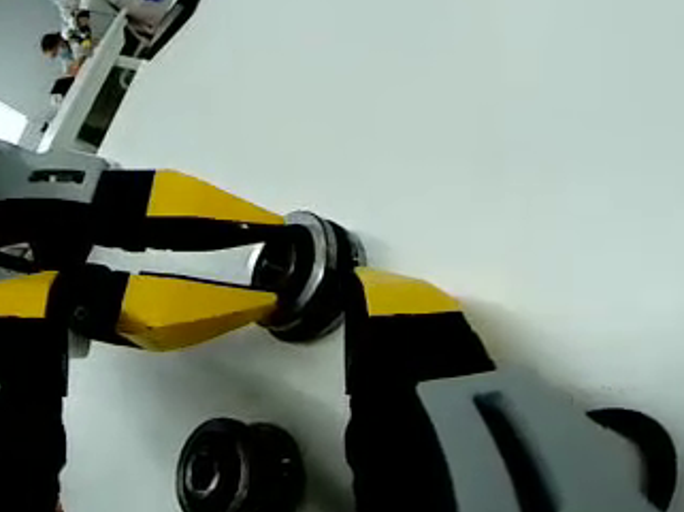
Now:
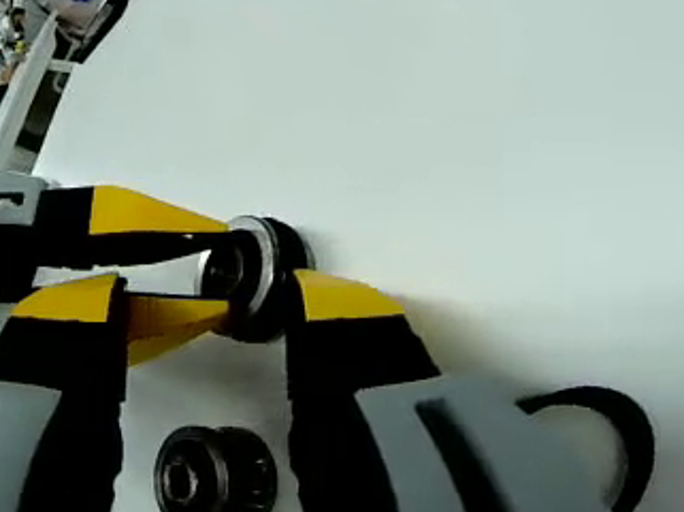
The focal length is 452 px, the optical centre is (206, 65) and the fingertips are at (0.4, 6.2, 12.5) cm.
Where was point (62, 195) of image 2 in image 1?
[123, 176]
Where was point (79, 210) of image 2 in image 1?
[139, 191]
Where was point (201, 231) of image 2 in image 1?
[257, 222]
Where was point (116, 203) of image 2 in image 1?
[176, 188]
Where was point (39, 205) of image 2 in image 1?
[99, 184]
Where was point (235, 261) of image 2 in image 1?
[288, 255]
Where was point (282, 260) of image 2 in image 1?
[338, 257]
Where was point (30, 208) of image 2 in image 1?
[90, 186]
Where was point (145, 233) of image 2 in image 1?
[202, 220]
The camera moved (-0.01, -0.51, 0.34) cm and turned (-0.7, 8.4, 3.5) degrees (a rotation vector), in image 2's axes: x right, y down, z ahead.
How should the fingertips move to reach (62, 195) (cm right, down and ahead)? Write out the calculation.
Same point in image 1: (123, 176)
Lens distortion: too large to triangulate
Estimated depth ≈ 15.4 cm
Right of the camera ≈ -5.2 cm
Down from the camera ≈ 4.7 cm
Offset = (right, down, depth) - fingertips = (-5.2, 4.7, 15.4) - (0.4, 6.2, 12.5) = (-5.6, -1.5, 2.9) cm
Between the fingers? no
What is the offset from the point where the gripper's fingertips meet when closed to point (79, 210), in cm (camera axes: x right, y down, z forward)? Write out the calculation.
Same point in image 1: (139, 191)
Lens distortion: too large to triangulate
Estimated depth ≈ 14.8 cm
Right of the camera ≈ -4.4 cm
Down from the camera ≈ 5.1 cm
Offset = (right, down, depth) - fingertips = (-4.4, 5.1, 14.8) - (0.4, 6.2, 12.5) = (-4.8, -1.1, 2.3) cm
Between the fingers? no
